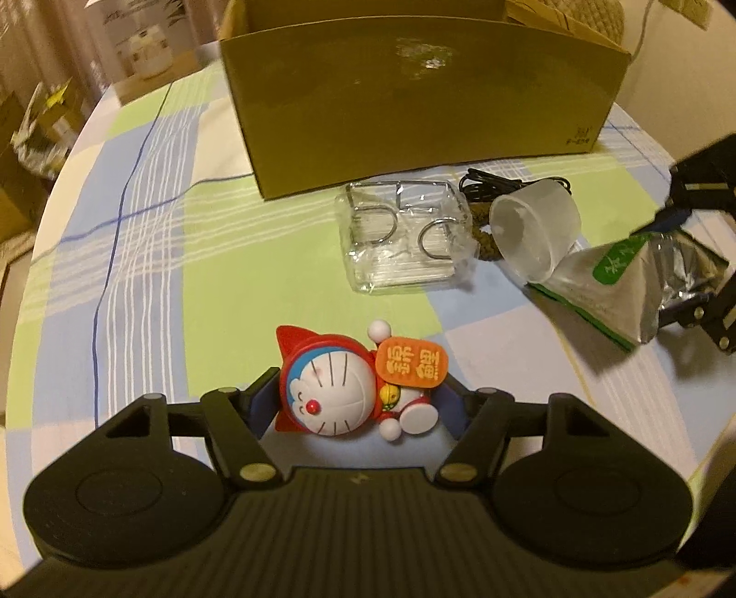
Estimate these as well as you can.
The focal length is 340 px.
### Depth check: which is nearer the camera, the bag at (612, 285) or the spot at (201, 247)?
bag at (612, 285)

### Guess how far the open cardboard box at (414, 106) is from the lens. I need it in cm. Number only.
20.0

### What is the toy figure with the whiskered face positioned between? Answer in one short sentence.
It is between the two black gripper fingers.

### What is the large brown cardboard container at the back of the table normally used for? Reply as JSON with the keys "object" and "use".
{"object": "cardboard box", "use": "storing or shipping things"}

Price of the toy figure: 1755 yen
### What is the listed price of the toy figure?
1755 yen

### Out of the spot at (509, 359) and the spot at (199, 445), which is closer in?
spot at (199, 445)

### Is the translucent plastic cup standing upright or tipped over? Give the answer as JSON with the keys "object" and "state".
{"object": "plastic cup", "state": "tipped over"}

